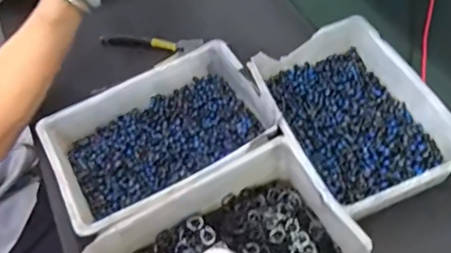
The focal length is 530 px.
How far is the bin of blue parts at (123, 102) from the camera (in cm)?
51.1
